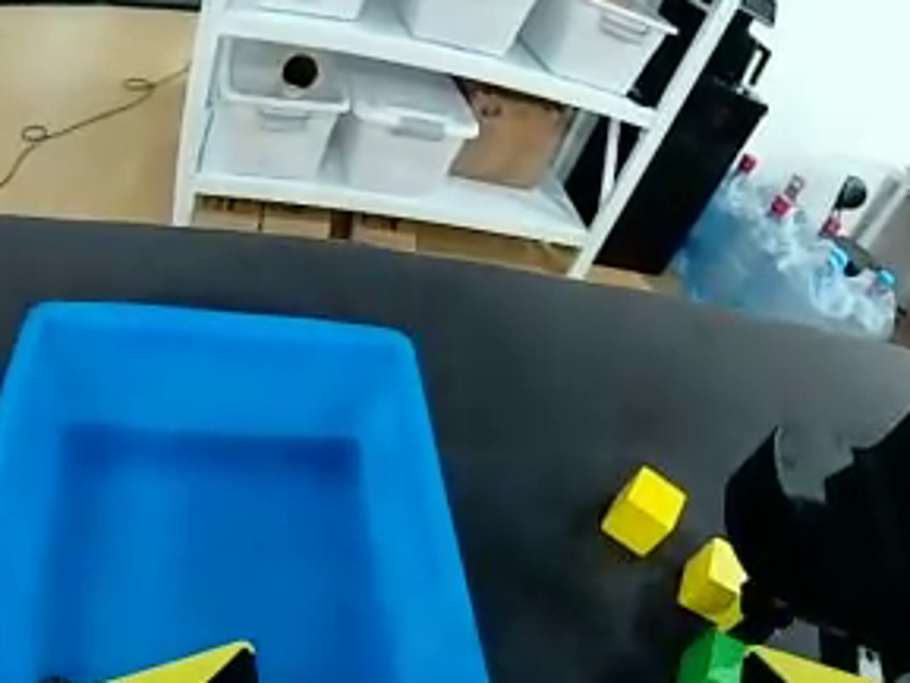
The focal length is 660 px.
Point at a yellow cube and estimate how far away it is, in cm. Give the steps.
Position in the image: (643, 511)
Edge pixels: (624, 543), (666, 480)
Apparent size = √((666 − 624)² + (543 − 480)²) = 76 px
True size ≈ 4.1 cm
Distance from the camera = focal length × true size / apparent size = 660 × 4.1 / 76 = 35.6 cm
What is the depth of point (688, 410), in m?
0.46
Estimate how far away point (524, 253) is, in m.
1.88
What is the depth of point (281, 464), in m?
0.30
